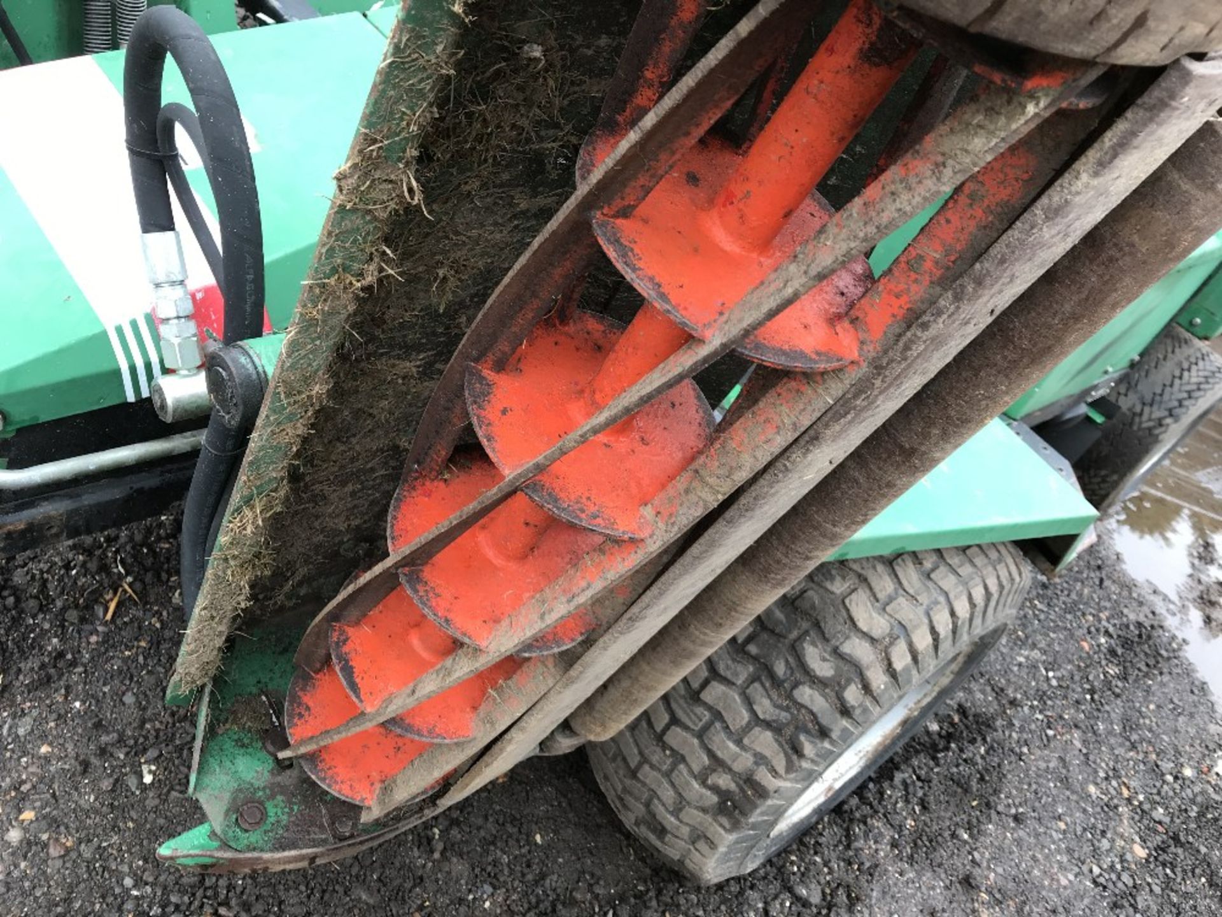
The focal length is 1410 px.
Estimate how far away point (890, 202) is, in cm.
68.9
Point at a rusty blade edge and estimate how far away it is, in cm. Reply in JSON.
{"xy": [753, 309], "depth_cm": 72.6}
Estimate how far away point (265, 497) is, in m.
0.975
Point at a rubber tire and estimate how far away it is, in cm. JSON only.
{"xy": [799, 702], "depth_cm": 116.9}
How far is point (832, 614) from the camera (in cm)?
117.4
